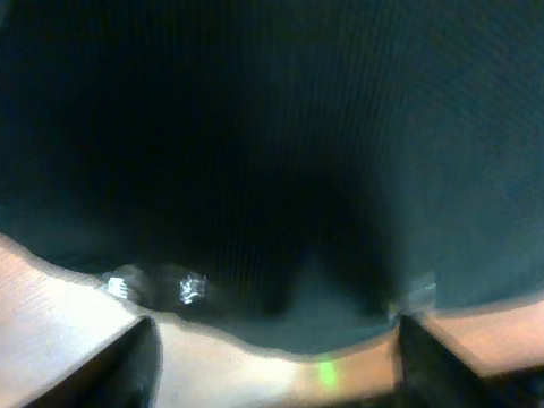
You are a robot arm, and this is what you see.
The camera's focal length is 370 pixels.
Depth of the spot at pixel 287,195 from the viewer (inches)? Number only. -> 5.1
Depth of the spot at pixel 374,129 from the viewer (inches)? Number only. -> 4.3
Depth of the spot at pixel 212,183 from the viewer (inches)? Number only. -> 4.9
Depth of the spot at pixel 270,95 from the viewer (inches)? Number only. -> 4.0
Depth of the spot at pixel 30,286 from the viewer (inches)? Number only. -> 6.5
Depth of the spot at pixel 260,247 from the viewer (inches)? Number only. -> 5.8
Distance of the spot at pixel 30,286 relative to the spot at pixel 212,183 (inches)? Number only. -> 4.3
